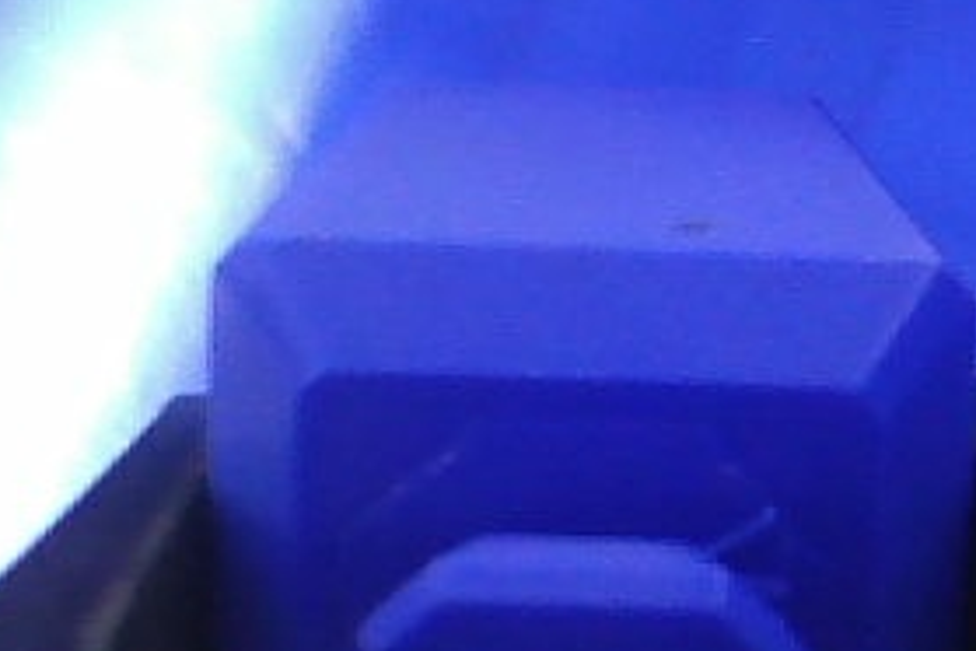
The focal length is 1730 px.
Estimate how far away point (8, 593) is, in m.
0.091
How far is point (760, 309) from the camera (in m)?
0.101
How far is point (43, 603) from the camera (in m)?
0.090
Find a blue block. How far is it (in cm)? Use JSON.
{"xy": [596, 372], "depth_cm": 9.4}
